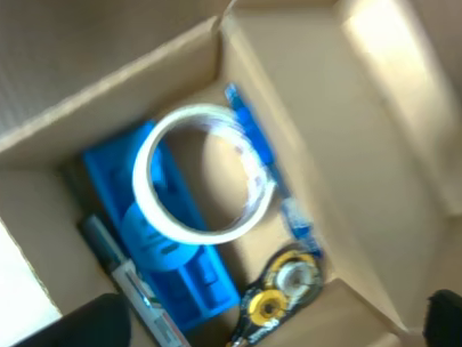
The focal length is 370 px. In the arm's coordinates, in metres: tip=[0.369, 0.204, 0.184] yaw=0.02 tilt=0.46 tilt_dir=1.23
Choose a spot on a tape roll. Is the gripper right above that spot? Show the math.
Tape roll: pixel (212, 118)
Spot straight below the gripper: (235, 237)
Error right in the image: about -0.014 m
Error up in the image: about 0.077 m
Image right, in the arm's axes = (cos(yaw), sin(yaw)) = (cos(0.02), sin(0.02)) = (1.000, 0.020)
Image up, in the arm's axes = (-sin(yaw), cos(yaw)) = (-0.020, 1.000)
Move = error right * image right + error up * image up = -0.014 * (1.000, 0.020) + 0.077 * (-0.020, 1.000) = (-0.016, 0.077) m
Target = tip + move = (0.369, 0.204) + (-0.016, 0.077) = (0.353, 0.281) m
Length of the move = sqrt((-0.016)^2 + 0.077^2) = 0.079 m
Lined up (within 0.02 m)? 0.079 >= 0.02, so no
